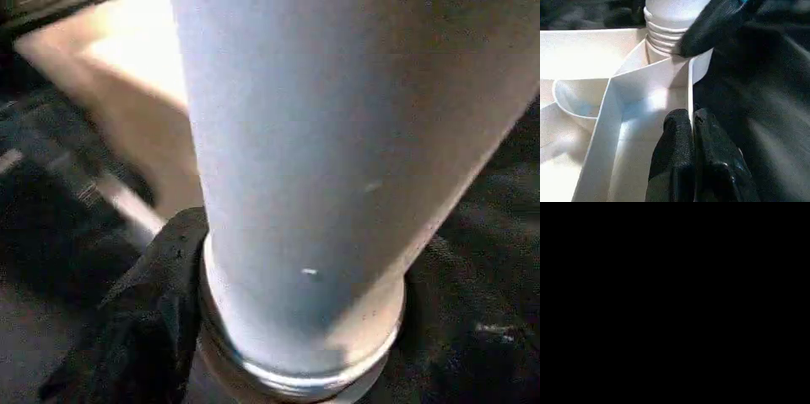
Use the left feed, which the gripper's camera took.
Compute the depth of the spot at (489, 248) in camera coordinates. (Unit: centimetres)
19.1 centimetres.
